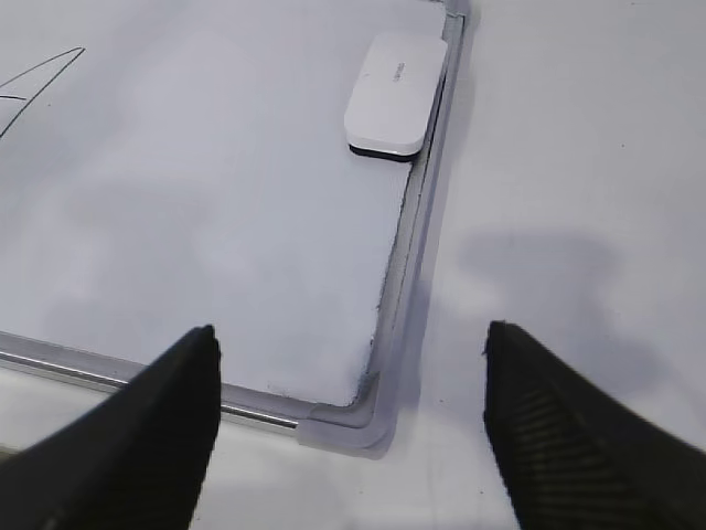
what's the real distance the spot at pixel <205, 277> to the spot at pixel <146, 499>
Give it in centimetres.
Approximately 27.8 cm.
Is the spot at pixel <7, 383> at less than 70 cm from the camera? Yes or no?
Yes
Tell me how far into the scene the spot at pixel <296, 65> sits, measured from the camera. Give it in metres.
Around 0.484 m.
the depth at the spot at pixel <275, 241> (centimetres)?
The depth is 37.0 cm.
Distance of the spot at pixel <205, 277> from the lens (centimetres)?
About 35.3 cm from the camera.
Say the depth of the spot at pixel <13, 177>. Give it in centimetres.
Looks like 40.4 cm.
